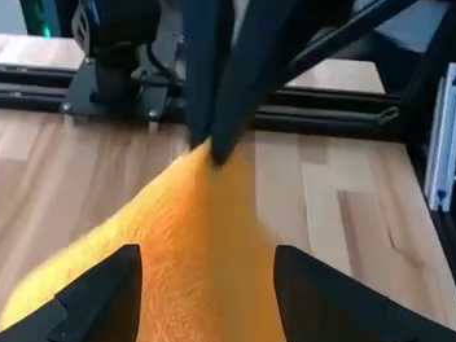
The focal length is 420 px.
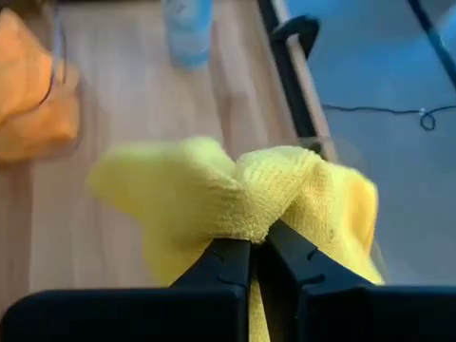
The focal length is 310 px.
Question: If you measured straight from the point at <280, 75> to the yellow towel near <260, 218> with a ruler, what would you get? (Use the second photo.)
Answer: 38.3 centimetres

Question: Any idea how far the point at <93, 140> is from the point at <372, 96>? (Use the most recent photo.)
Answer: 152.1 centimetres

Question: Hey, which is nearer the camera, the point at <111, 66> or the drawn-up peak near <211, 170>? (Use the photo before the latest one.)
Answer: The drawn-up peak near <211, 170>

